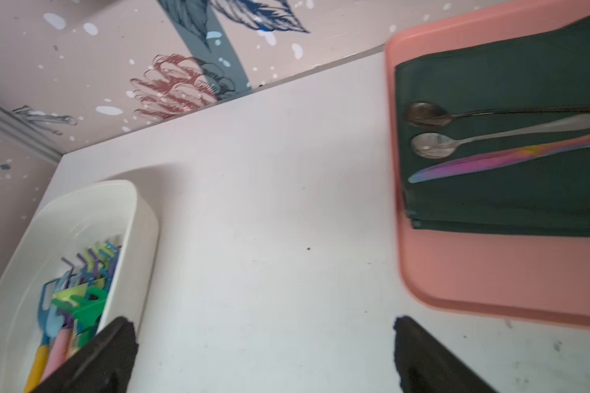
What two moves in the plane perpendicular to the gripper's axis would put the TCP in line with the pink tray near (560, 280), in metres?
Right by 0.264m, then down by 0.090m
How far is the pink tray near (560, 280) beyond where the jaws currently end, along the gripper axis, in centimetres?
11.1cm
